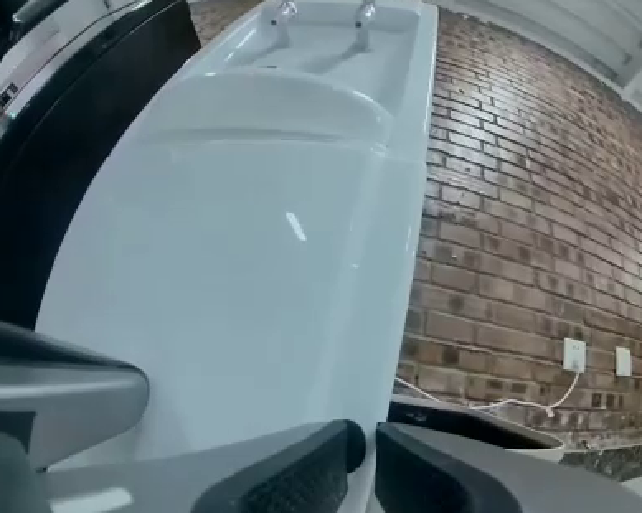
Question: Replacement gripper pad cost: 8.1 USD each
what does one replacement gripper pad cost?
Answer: 8.1 USD

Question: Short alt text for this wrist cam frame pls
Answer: Gripper over a glossy white sink unit beside a brick wall

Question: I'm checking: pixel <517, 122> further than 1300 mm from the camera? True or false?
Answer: false

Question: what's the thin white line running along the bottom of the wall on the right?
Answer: A power cable

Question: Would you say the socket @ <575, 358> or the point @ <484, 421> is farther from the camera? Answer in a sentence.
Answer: The socket is further away.

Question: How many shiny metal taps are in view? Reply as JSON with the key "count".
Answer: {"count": 2}

